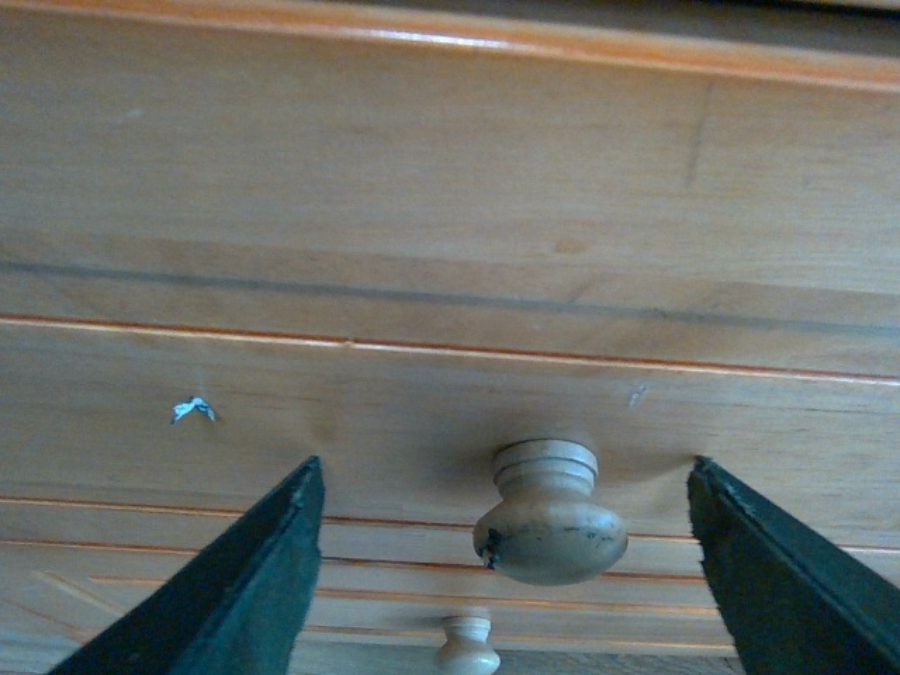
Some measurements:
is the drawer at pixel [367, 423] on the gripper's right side no
